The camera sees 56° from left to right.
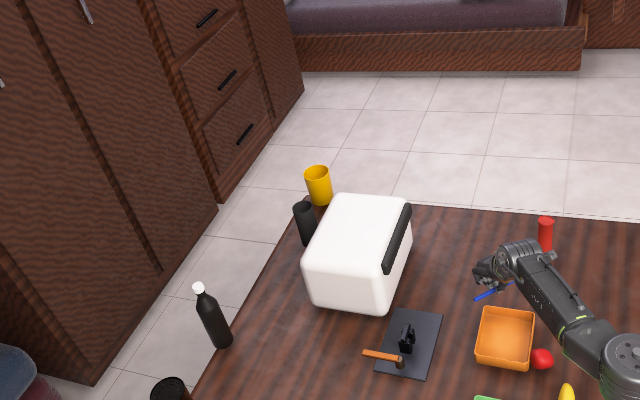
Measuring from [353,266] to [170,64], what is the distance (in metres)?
1.763

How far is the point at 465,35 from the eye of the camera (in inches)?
144.25

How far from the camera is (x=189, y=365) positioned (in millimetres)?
2524

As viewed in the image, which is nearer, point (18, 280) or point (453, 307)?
point (453, 307)

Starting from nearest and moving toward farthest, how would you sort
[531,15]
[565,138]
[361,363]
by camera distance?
[361,363] → [565,138] → [531,15]

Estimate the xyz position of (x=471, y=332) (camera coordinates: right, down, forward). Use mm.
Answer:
(369, 323, 1457)

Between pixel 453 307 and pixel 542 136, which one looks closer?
pixel 453 307

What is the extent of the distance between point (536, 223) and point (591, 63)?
248.2 cm

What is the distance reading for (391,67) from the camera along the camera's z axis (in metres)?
4.020

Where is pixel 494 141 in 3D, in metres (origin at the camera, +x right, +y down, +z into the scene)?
(0.965, -0.324, 3.310)

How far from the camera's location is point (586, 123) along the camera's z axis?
3.272m

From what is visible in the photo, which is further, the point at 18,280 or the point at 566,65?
the point at 566,65

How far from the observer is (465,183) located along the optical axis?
3.083m

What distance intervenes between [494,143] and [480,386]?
2.171 meters

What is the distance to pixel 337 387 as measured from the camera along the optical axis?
1412mm

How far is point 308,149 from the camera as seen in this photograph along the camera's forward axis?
3614 millimetres

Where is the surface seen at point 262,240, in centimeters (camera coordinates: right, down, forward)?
(-29.3, 20.7, 305.1)

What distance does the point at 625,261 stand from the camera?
1.531 meters

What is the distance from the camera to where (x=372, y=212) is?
1596 millimetres

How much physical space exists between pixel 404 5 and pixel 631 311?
2.813m

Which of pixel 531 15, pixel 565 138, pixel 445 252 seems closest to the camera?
pixel 445 252

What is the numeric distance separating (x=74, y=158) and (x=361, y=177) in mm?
1539

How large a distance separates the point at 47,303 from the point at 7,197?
0.444 metres
